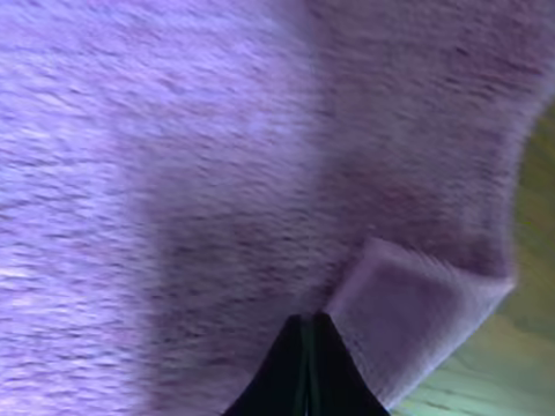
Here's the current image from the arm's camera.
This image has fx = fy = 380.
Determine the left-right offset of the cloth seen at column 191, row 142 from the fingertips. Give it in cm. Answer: left: 2.6 centimeters
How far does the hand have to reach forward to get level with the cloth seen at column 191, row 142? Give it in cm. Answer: 1.2 centimeters
